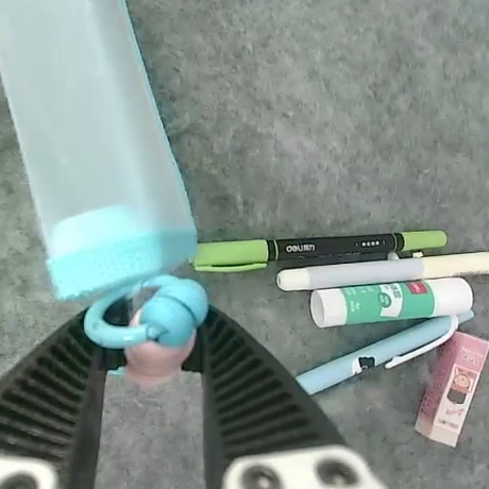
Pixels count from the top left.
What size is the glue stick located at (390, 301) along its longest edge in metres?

0.087m

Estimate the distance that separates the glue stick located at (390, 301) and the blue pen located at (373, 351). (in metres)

0.030m

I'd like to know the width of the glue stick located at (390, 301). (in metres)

0.018m

